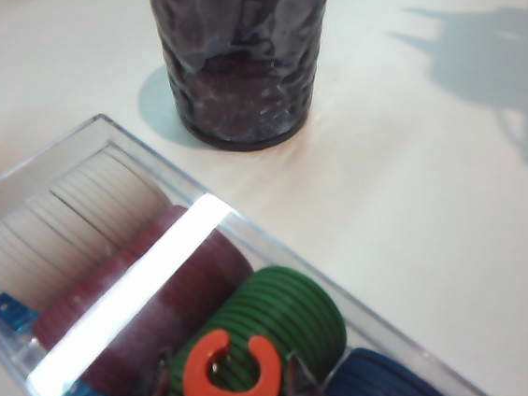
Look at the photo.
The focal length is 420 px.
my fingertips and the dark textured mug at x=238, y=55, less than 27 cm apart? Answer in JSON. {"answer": true}
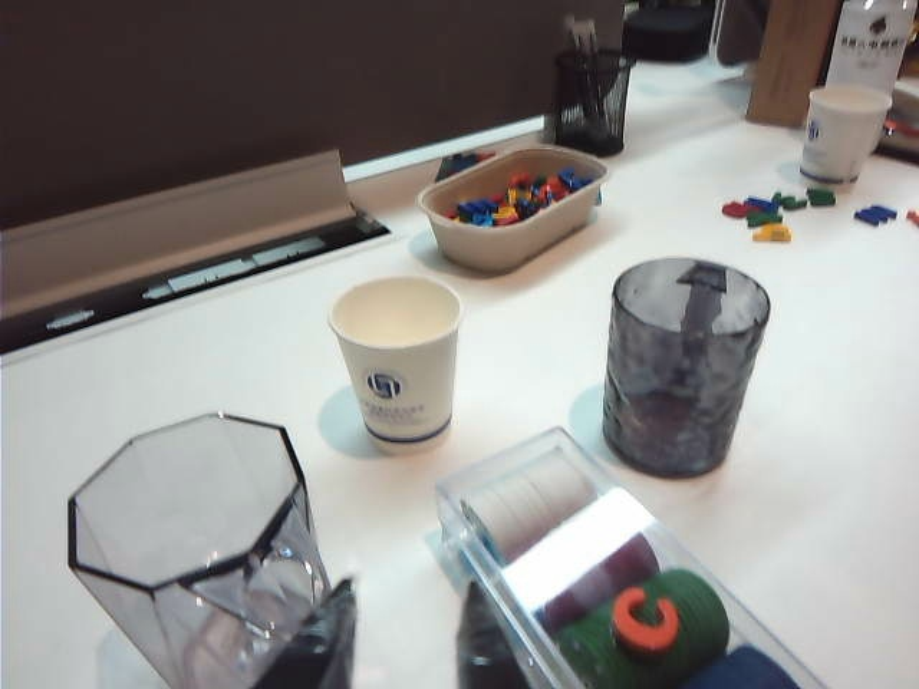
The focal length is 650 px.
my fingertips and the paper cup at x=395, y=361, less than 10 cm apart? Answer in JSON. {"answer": false}
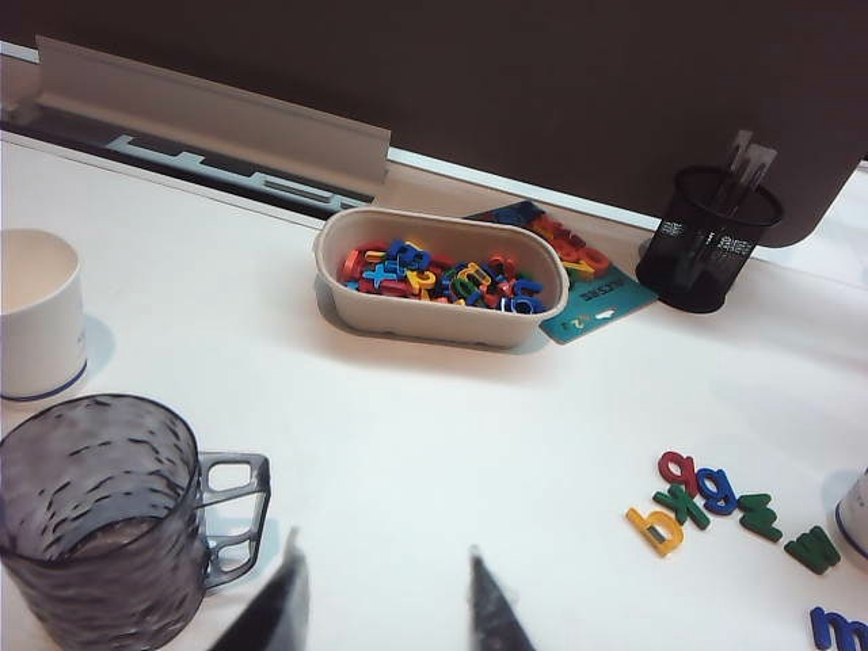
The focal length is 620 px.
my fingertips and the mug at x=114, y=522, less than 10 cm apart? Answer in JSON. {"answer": false}
